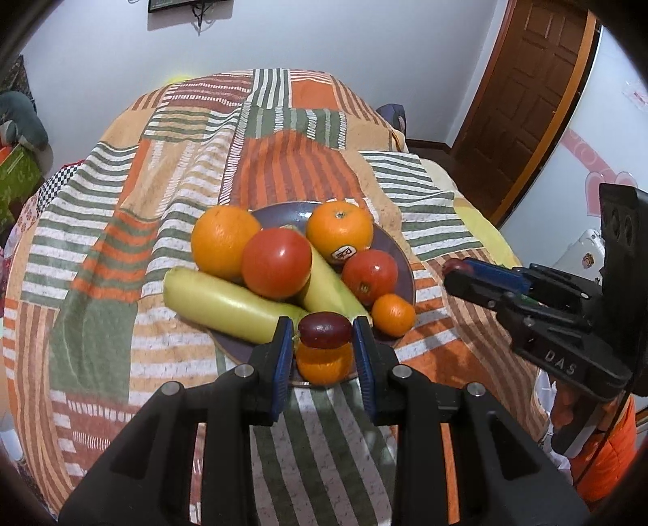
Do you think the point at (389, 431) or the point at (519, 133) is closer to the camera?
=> The point at (389, 431).
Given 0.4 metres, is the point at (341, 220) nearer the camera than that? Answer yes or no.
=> Yes.
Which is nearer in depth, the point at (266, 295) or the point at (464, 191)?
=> The point at (266, 295).
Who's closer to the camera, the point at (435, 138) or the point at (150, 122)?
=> The point at (150, 122).
